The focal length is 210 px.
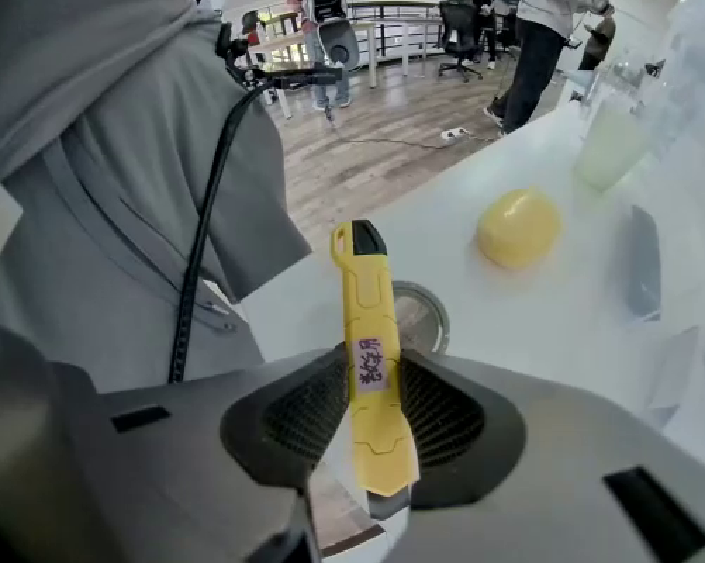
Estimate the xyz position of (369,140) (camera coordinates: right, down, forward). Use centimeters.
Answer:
(11.3, -107.8, 140.9)

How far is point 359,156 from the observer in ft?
4.375

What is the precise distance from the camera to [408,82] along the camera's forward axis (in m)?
1.878

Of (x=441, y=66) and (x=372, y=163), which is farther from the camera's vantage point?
(x=441, y=66)

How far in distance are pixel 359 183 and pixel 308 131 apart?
0.910 metres

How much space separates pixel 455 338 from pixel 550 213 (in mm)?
145

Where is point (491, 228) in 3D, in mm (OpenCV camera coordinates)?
(114, -41, 149)

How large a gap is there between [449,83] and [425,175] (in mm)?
1982

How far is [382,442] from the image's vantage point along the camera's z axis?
0.099m

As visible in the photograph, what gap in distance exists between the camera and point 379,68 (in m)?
2.225

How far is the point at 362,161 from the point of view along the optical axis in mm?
1307

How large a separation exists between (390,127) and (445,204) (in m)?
1.761

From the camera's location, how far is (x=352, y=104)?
1727 mm

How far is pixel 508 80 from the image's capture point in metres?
1.787

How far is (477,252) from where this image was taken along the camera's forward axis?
162 millimetres

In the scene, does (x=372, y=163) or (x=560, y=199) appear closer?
(x=560, y=199)

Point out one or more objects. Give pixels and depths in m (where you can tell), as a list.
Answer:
- round metal lid (417, 317)
- yellow utility knife (375, 373): 0.106 m
- yellow ball (518, 228): 0.142 m

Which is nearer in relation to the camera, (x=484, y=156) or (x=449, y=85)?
(x=484, y=156)
